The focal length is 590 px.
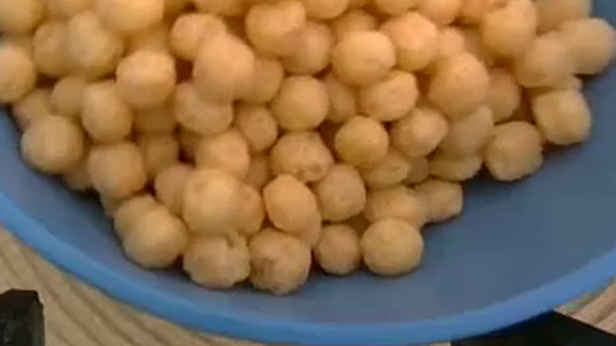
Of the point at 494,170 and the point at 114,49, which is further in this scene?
the point at 494,170

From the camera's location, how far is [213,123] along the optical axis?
0.108 metres

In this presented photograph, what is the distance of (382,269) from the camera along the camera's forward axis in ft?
0.389

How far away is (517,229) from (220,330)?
6.2cm

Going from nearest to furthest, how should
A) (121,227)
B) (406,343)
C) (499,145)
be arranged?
(406,343) → (121,227) → (499,145)

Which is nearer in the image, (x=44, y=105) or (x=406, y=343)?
(x=406, y=343)

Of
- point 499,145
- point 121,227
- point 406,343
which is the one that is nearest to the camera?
point 406,343

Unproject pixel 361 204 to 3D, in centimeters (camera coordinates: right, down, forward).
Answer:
(1.0, 0.7, 12.3)

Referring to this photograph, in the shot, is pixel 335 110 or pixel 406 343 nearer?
pixel 406 343

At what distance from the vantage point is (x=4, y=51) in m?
0.107

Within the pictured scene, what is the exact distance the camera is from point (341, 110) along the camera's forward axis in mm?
120

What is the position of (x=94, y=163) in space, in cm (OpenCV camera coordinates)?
(-4.1, -0.2, 10.8)

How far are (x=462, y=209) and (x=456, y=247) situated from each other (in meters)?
0.013

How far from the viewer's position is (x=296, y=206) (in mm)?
114

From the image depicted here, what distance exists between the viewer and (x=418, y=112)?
0.123 metres

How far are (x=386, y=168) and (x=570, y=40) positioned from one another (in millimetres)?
46

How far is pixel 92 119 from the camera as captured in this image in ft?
0.343

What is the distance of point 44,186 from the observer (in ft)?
0.332

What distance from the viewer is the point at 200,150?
109 mm

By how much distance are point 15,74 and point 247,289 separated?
6.1 cm

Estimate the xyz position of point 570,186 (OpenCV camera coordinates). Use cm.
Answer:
(4.7, 0.3, 11.9)

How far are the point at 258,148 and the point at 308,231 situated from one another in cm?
1.9
